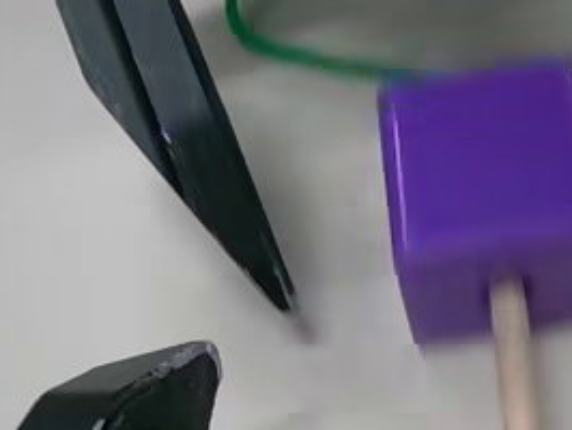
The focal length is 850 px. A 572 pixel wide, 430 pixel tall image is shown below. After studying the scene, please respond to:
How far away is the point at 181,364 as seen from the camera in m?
0.094

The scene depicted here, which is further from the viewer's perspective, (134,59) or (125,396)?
(134,59)

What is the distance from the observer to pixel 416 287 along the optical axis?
114 millimetres

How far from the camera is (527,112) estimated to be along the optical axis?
11.7 cm

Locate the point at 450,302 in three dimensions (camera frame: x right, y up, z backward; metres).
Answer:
(0.023, -0.012, -0.118)

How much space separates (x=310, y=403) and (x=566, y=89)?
0.196 feet

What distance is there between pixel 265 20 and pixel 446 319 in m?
0.079

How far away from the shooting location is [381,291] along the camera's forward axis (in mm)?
135

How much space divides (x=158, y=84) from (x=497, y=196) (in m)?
0.051

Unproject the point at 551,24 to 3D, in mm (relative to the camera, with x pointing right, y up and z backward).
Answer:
(50, 36, -156)

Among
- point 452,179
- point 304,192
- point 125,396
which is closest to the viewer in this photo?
point 125,396

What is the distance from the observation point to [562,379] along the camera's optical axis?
0.393 feet

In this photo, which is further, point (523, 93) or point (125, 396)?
point (523, 93)

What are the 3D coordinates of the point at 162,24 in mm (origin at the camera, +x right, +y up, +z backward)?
(-17, 27, -128)

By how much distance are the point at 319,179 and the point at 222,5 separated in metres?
0.049

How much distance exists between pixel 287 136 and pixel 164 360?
0.072m

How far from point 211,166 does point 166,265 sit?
0.028m

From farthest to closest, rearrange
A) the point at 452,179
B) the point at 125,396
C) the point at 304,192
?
the point at 304,192 > the point at 452,179 > the point at 125,396

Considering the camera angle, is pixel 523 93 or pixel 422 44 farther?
pixel 422 44

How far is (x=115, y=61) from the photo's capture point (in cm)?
12.9

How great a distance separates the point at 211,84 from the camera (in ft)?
0.422

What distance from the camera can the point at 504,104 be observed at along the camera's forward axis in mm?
118

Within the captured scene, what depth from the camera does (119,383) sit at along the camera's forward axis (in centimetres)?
8.3
